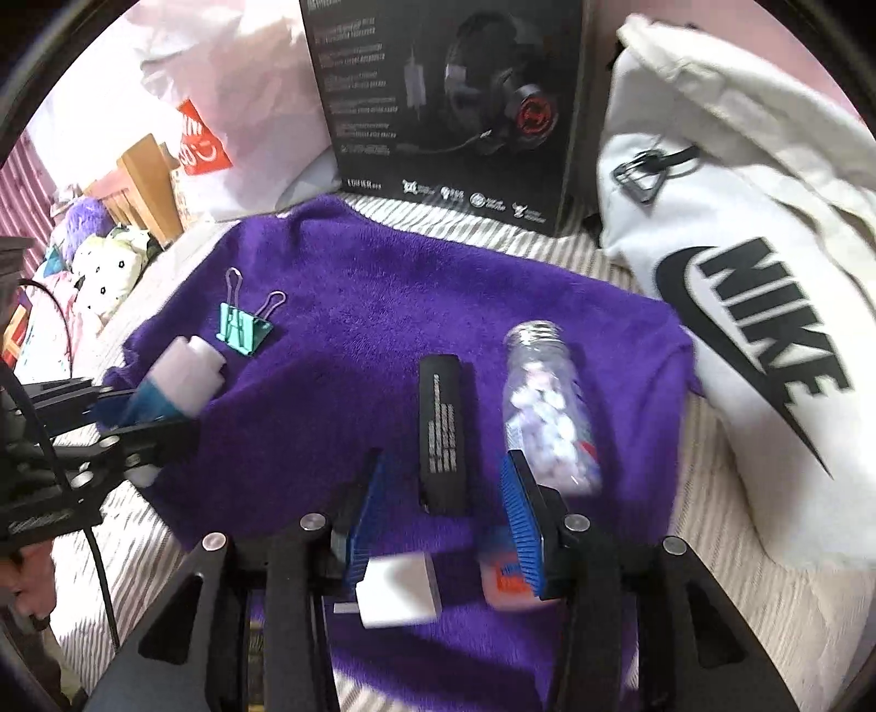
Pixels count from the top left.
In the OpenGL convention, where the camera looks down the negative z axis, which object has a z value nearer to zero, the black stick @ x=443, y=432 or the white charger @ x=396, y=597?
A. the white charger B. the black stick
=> A
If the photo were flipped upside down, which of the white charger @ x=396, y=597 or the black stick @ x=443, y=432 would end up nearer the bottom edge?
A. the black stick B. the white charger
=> A
